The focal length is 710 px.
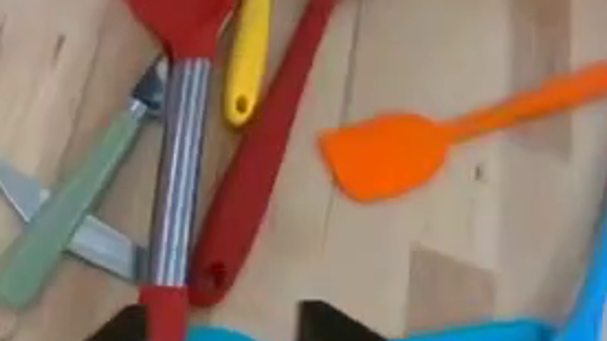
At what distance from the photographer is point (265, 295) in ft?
0.993

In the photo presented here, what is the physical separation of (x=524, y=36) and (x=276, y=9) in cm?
15.1

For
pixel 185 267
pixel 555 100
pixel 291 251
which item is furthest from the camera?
pixel 555 100

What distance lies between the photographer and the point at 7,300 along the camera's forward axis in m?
0.248

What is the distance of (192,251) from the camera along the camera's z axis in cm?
29.2

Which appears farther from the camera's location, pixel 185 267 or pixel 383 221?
pixel 383 221

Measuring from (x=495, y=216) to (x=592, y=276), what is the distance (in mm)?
53

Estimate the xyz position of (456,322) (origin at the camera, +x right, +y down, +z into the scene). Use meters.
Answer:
(0.067, 0.070, 0.339)

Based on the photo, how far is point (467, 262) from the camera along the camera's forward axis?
35.4cm

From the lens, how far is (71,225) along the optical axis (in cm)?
27.3

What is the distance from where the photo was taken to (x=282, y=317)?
11.91 inches

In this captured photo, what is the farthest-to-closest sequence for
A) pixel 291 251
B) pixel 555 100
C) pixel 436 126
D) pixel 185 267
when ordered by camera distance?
pixel 555 100 > pixel 436 126 > pixel 291 251 > pixel 185 267

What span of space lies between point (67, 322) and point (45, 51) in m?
0.121

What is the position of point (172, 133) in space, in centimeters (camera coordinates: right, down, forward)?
(-5.5, -1.6, 29.4)

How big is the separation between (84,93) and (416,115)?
16.5cm

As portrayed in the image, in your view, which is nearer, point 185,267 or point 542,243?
point 185,267

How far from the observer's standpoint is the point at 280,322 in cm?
30.1

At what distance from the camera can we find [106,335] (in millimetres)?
89

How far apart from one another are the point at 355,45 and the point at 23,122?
17.4 centimetres

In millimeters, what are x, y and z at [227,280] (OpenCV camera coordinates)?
(-31, 44, 286)

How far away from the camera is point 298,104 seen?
1.100 ft

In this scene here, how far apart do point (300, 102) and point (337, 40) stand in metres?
0.054

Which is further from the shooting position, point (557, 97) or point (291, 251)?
point (557, 97)
